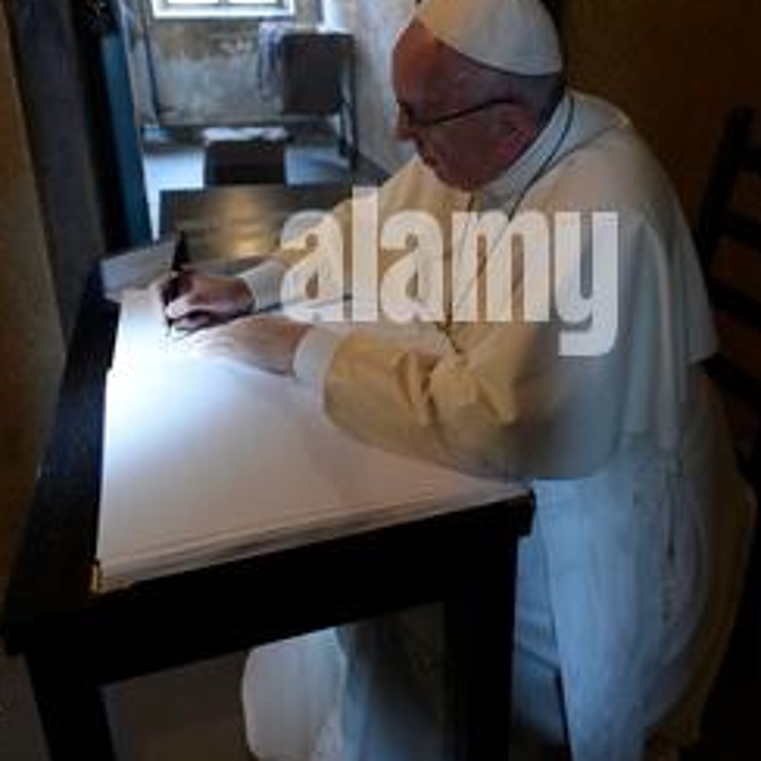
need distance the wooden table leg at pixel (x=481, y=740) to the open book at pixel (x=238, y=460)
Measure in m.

0.52

